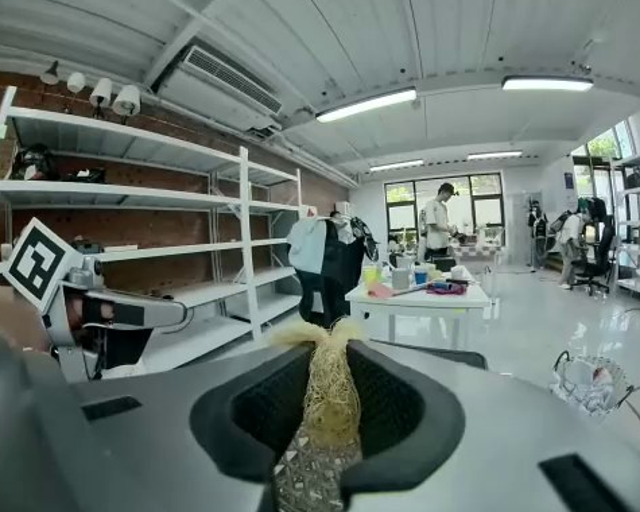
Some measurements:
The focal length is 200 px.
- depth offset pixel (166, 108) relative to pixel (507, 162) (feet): -6.3
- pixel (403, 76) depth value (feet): 5.8
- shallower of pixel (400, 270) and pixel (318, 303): pixel (400, 270)
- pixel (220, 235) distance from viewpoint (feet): 7.7
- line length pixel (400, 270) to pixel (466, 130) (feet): 12.5
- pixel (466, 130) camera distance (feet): 9.2
